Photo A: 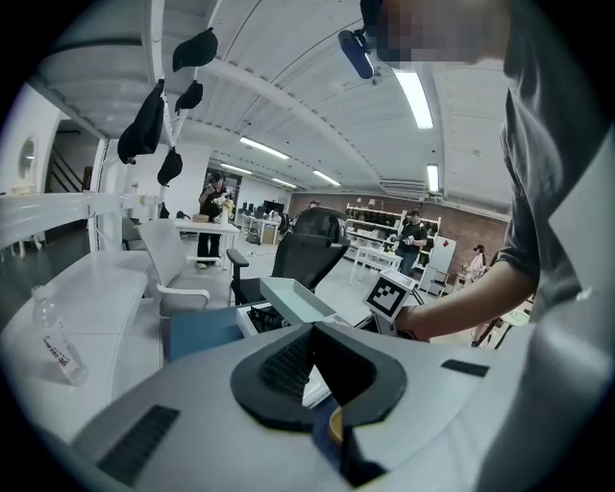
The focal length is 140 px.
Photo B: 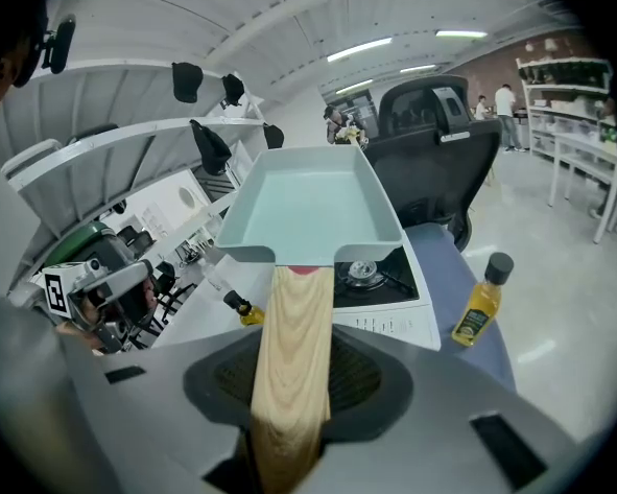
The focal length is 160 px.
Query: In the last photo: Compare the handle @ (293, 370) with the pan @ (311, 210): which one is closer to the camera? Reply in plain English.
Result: The handle is the nearer one.
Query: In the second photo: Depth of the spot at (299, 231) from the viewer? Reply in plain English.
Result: Its depth is about 0.16 meters.
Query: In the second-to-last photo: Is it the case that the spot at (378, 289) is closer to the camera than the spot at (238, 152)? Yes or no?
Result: yes
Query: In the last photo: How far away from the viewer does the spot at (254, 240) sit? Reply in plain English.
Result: I'd say 0.15 meters.
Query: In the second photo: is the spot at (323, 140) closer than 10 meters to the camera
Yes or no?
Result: yes
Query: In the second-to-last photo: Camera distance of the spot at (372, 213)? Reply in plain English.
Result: Maybe 4.26 meters.
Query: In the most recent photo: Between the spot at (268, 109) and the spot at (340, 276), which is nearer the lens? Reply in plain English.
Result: The spot at (340, 276), I think.
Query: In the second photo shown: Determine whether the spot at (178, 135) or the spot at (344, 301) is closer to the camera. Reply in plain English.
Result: That would be the spot at (344, 301).
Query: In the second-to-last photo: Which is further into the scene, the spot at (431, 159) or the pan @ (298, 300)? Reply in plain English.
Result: The spot at (431, 159), it's more distant.
